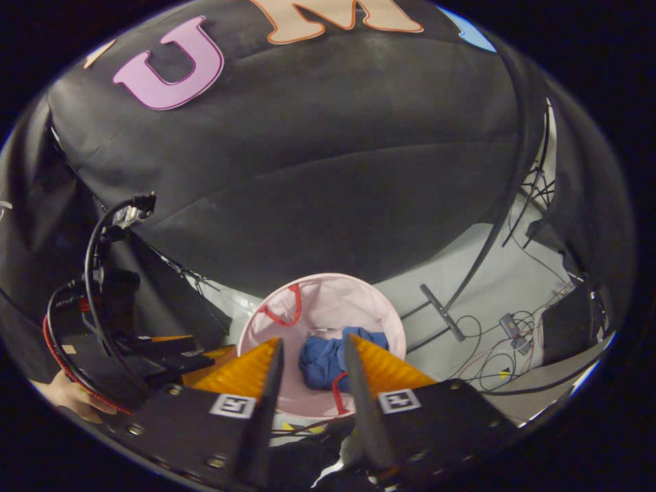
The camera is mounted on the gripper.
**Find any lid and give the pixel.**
I don't see the lid anywhere in the frame.

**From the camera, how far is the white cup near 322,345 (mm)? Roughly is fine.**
I can't find the white cup in this picture.

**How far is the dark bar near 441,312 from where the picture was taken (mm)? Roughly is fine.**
791 millimeters.

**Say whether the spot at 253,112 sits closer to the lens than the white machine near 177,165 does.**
I can't answer that: there isn't a white machine in the photo.

